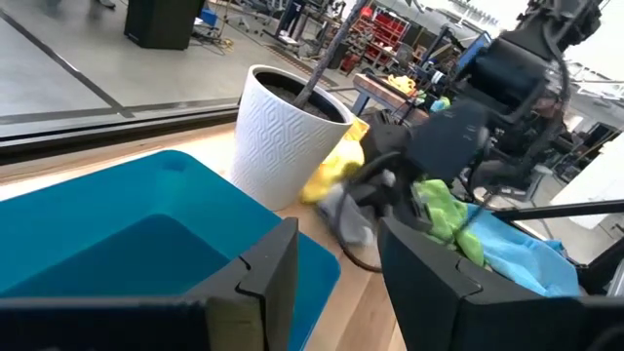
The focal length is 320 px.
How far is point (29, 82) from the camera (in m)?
1.835
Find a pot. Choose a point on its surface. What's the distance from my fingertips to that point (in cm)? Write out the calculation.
Where the fingertips would meet: at (343, 233), depth ≈ 11.0 cm
Pot: at (282, 132), depth ≈ 32.0 cm
Ahead = object depth − fingertip depth = 32.0 − 11.0 = 21.0 cm
Right of the fingertips ≈ -4.3 cm
Down from the fingertips ≈ -6.6 cm
Distance = √(ahead² + right² + down²) = √(21.0² + (-4.3)² + (-6.6)²) = 22.4 cm
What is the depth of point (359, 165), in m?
0.414
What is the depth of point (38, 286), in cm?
21.2
